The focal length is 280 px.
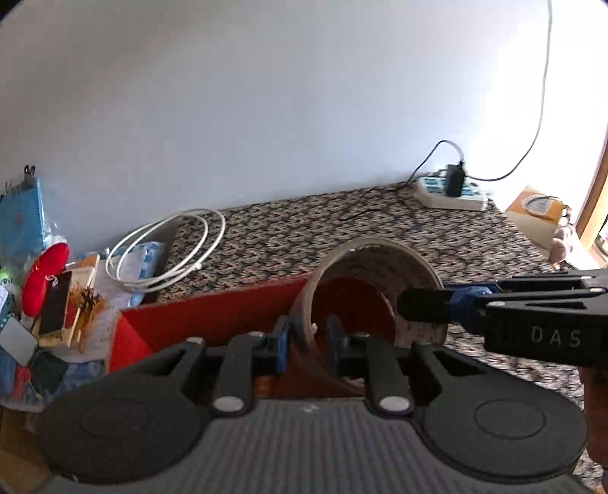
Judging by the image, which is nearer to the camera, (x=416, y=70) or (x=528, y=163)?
(x=416, y=70)

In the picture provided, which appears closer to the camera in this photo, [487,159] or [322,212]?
[322,212]

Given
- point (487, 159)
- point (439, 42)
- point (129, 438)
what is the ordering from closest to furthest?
point (129, 438) → point (439, 42) → point (487, 159)

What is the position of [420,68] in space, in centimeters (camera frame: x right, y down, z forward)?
(24.8, -42.3, 51.9)

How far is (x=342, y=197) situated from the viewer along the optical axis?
0.658 m

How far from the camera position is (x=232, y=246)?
0.547 meters

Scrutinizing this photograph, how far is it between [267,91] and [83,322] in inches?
23.62

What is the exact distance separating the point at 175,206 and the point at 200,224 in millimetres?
96

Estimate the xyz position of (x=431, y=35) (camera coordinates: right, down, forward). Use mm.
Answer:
(269, -496, 463)

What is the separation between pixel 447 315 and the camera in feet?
0.410

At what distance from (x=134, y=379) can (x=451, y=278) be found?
1.594 feet

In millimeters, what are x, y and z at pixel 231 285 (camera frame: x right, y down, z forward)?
(-139, 56, 467)

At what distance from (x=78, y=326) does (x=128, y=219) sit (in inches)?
12.55

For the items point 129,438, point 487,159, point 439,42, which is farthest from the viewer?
point 487,159

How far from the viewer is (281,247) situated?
538mm

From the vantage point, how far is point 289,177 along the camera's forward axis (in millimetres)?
648

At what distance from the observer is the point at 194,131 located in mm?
532

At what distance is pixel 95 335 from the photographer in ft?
1.272

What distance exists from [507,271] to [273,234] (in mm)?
471

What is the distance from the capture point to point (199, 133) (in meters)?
0.537

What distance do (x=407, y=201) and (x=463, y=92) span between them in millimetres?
337

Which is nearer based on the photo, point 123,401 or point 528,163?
point 123,401

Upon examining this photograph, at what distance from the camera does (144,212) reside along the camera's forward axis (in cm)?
61.8
